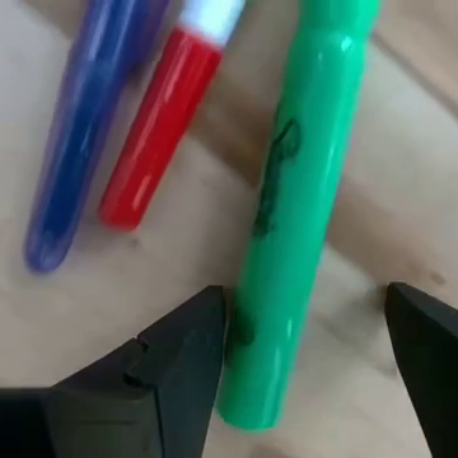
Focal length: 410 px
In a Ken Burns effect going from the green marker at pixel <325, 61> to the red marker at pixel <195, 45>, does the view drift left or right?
left

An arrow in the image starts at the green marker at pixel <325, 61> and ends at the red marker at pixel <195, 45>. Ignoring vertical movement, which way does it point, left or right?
left

